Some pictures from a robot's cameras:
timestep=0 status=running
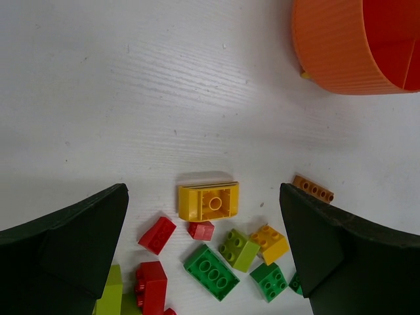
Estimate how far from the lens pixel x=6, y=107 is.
18.6 centimeters.

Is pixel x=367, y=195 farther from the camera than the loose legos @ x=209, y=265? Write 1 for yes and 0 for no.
1

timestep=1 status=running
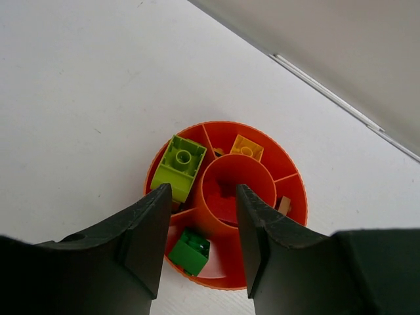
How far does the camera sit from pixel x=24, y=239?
25.8 centimeters.

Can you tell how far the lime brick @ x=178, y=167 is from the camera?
21.5 centimeters.

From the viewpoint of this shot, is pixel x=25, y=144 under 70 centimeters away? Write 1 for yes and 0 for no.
1

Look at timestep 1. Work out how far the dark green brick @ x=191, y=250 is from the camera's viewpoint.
21.8 centimeters.

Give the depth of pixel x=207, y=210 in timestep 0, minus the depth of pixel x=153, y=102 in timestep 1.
-9.7 centimeters.

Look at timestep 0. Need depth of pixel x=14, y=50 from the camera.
18.2 centimeters.

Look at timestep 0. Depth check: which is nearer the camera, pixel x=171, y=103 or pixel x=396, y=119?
Pixel x=171, y=103.

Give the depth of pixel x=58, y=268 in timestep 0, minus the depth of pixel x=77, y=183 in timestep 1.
-20.4 centimeters.

